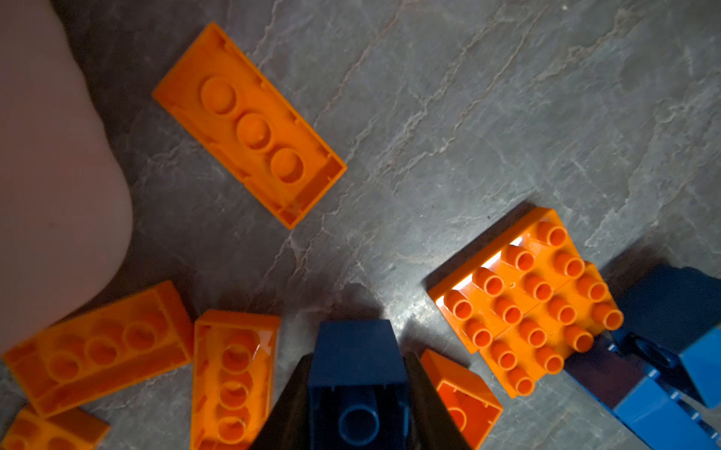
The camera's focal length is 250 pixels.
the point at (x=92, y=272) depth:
0.085 m.
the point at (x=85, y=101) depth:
0.088 m.
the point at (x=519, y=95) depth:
0.109 m.
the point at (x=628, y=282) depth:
0.128 m.
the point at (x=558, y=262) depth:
0.111 m.
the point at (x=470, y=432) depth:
0.111 m.
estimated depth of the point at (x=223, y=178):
0.106 m.
